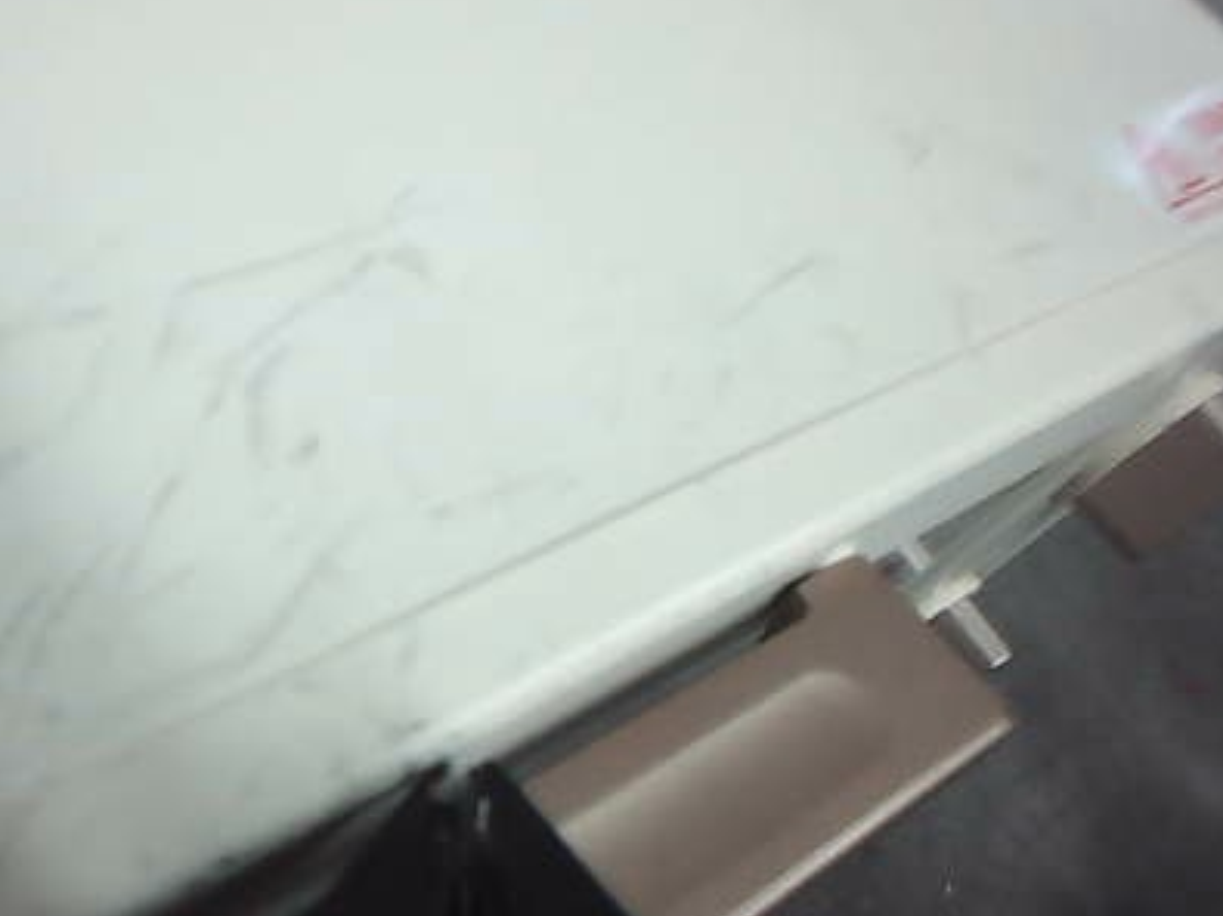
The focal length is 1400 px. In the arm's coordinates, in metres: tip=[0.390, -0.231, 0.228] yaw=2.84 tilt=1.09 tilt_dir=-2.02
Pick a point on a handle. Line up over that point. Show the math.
Handle: pixel (784, 765)
Where the gripper would land: (465, 756)
Gap right in the picture ≈ 0.037 m
Gap up in the picture ≈ 0.007 m
Picture right, in the arm's axes = (cos(yaw), sin(yaw)) = (cos(2.84), sin(2.84)) = (-0.955, 0.297)
Picture up, in the arm's axes = (-sin(yaw), cos(yaw)) = (-0.297, -0.955)
Move = gap right × picture right + gap up × picture up = 0.037 × (-0.955, 0.297) + 0.007 × (-0.297, -0.955) = (-0.037, 0.004) m
New position = tip + move = (0.390, -0.231) + (-0.037, 0.004) = (0.353, -0.227) m
Distance to move = √((-0.037)² + 0.004²) = 0.037 m
Already lined up (within 0.02 m)? 0.037 ≥ 0.02, so no
